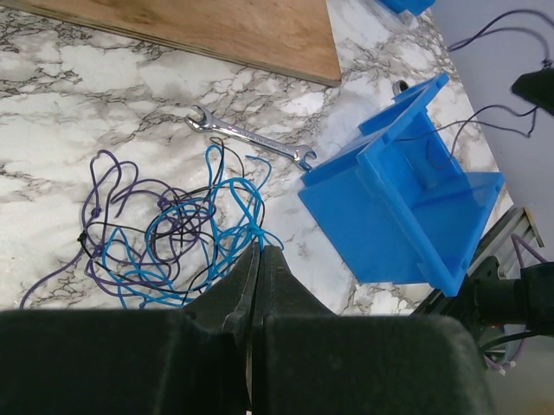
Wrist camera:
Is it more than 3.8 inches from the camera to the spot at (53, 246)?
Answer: Yes
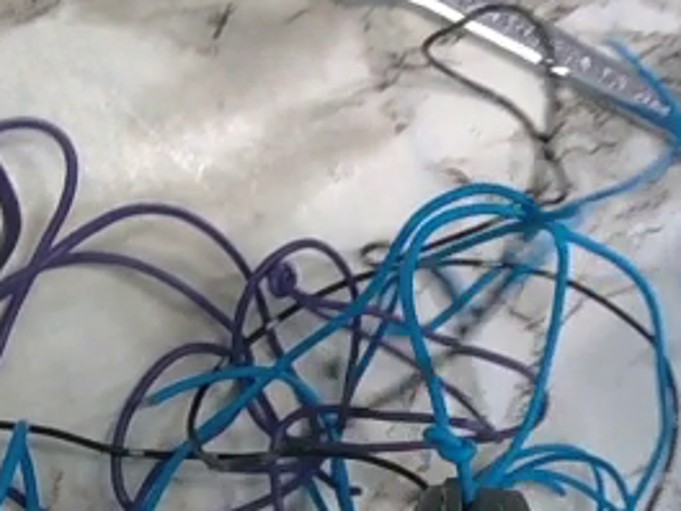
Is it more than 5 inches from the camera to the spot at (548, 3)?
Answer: Yes
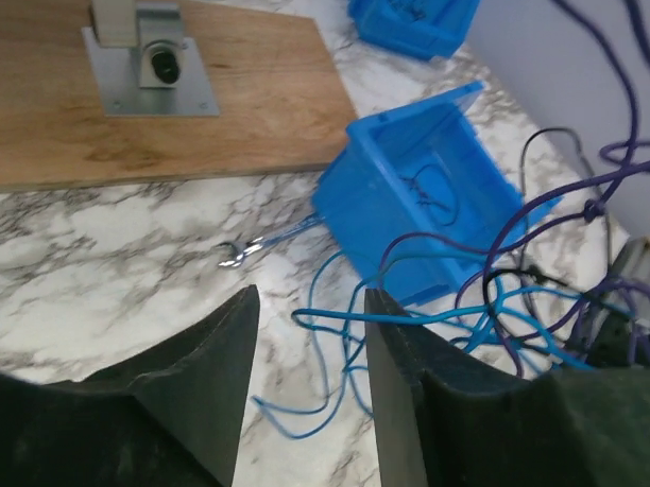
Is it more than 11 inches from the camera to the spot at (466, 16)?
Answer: Yes
